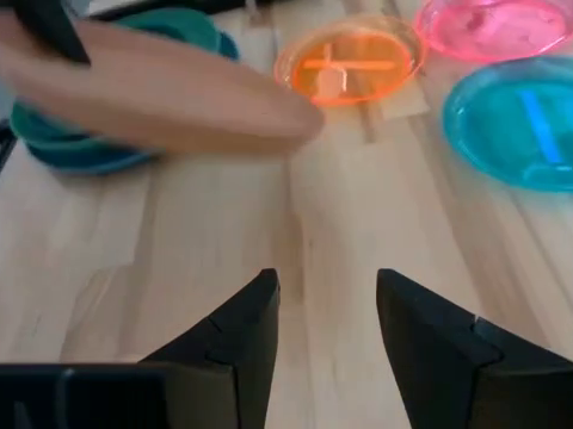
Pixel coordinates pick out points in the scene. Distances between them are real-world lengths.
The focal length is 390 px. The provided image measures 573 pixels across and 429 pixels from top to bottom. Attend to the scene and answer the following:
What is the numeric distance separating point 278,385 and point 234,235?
12.5 cm

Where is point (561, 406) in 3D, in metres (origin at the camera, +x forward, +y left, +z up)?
(0.043, -0.032, -0.022)

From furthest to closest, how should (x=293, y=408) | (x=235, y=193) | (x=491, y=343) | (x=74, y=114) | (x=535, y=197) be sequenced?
(x=235, y=193) > (x=535, y=197) > (x=293, y=408) > (x=74, y=114) > (x=491, y=343)

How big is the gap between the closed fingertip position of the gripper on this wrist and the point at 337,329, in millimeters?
155

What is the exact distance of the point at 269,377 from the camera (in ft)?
0.283

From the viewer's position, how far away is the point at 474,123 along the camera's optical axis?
32.6 cm

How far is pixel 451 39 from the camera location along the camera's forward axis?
405 mm

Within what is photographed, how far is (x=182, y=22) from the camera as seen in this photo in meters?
0.478

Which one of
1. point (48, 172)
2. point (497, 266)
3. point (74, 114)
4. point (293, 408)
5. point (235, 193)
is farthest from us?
point (48, 172)

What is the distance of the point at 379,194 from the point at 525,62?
0.627ft

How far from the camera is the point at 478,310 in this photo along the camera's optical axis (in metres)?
0.238

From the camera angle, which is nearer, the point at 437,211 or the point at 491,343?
the point at 491,343

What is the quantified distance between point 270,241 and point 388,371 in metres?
0.129

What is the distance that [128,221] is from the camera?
0.357 meters

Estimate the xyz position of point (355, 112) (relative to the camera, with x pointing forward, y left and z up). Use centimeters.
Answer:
(37.4, -6.7, 9.9)

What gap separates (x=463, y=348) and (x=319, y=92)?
37.1cm

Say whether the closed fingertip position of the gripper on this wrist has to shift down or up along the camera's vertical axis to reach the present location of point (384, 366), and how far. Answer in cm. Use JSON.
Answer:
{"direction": "down", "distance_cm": 7.3}

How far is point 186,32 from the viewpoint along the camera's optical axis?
1.520ft

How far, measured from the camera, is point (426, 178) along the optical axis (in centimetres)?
30.7

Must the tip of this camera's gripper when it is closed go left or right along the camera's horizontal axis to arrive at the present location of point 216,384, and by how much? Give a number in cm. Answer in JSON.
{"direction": "left", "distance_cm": 2.2}

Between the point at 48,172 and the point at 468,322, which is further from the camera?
the point at 48,172

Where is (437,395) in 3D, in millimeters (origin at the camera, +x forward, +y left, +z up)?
(72, -29, -34)

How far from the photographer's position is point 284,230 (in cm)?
30.9

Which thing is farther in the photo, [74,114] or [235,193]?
[235,193]

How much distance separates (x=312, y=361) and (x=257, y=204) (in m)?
0.141

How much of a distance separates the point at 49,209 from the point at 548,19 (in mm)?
545

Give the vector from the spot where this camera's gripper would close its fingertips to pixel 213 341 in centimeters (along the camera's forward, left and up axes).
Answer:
(-4.5, 2.6, -0.2)
